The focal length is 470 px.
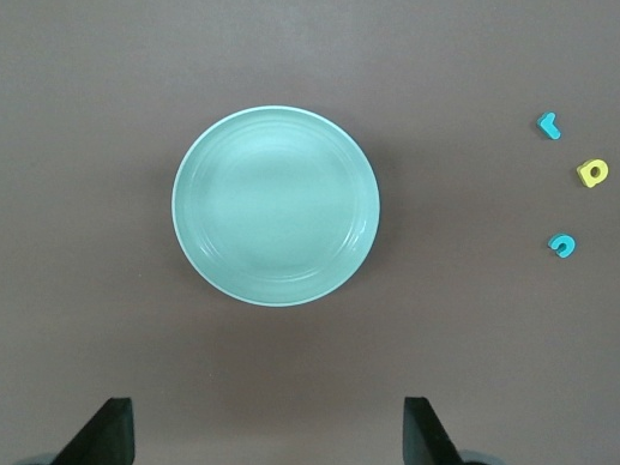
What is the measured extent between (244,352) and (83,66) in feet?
1.080

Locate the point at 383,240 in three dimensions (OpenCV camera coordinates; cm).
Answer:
(7.5, 0.8, 48.2)

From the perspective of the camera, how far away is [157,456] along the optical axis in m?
0.549

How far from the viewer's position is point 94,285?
1.575ft

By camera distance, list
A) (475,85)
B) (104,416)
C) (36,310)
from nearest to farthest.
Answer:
(104,416) < (475,85) < (36,310)

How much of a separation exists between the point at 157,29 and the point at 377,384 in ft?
1.418

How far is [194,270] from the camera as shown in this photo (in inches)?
18.90

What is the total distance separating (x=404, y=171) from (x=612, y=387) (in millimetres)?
369

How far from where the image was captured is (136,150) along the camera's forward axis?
17.35 inches

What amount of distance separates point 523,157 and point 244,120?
10.86 inches

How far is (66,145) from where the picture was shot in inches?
17.15

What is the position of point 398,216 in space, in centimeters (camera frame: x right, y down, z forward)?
(9.0, -1.6, 47.5)

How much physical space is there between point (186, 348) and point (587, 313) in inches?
17.53

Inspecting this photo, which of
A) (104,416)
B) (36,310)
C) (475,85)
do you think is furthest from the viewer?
(36,310)

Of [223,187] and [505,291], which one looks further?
[505,291]

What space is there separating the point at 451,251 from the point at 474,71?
0.585ft

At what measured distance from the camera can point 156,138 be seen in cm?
43.8

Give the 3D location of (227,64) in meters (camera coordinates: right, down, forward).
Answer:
(-0.076, -0.154, 0.422)

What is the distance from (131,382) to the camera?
0.517 m

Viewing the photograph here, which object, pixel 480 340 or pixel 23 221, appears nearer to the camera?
pixel 23 221

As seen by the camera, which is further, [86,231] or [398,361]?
[398,361]

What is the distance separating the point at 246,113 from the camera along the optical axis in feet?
1.354

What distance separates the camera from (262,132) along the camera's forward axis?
0.433 meters
